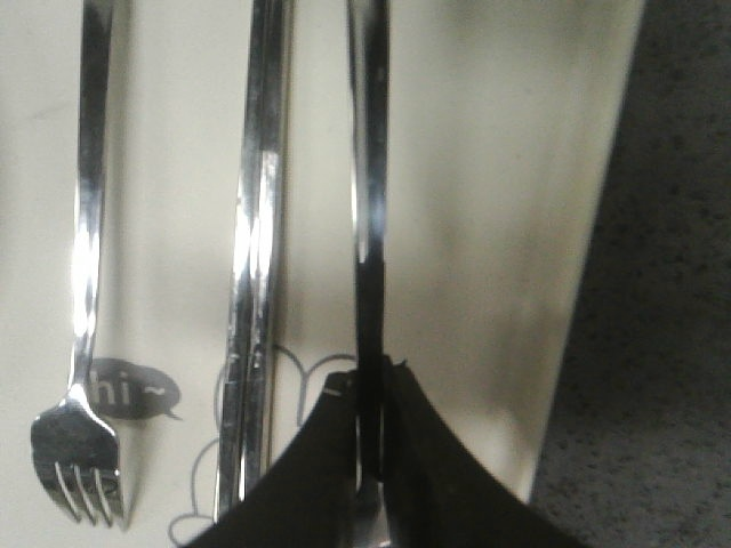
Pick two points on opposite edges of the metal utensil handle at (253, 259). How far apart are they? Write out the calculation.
Physical size: about 1.1 cm
Edges: (235, 258), (277, 261)
Apparent size = sqrt((277 - 235)^2 + (261 - 258)^2) = 42 px
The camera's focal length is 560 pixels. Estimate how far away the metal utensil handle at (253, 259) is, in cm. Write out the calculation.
Distance from the camera = focal length * physical size / apparent size = 560 * 1.1 / 42 = 14.7 cm
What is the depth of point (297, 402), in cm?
16.1
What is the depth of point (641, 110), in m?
0.138
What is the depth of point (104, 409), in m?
0.163
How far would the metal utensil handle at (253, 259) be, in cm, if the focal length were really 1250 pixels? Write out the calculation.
Distance from the camera = focal length * physical size / apparent size = 1250 * 1.1 / 42 = 32.7 cm
